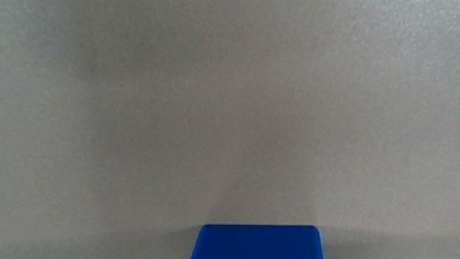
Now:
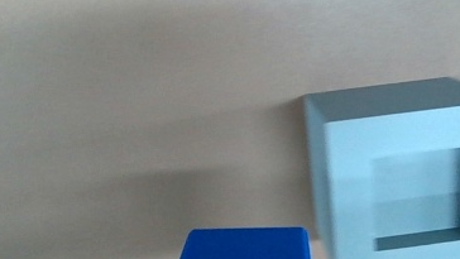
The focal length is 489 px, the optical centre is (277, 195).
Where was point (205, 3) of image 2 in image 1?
out of view
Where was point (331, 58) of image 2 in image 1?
out of view
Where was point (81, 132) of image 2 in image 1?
[355, 26]
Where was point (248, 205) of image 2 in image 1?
out of view
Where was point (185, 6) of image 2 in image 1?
out of view
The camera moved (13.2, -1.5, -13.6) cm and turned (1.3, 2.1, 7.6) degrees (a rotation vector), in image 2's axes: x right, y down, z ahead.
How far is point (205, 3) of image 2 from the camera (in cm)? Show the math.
Match in image 1: out of view, so can't triangulate
Depth ~ 27.5 cm
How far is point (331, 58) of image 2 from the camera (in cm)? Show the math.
Match in image 1: out of view, so can't triangulate
Depth ~ 29.1 cm
